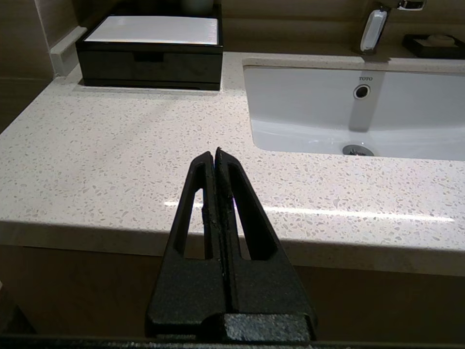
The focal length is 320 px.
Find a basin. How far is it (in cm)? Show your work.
Pixel: (410, 112)
Endpoints: (369, 148), (372, 70)
Span in pixels = √((372 - 369)² + (148 - 70)²) = 78 px
True span ≈ 15.0 cm
Depth = focal length × true span / span in pixels = 320 × 15.0 / 78 = 61.5 cm
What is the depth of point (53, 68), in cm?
51.1
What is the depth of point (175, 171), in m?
0.34
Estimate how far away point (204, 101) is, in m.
0.46
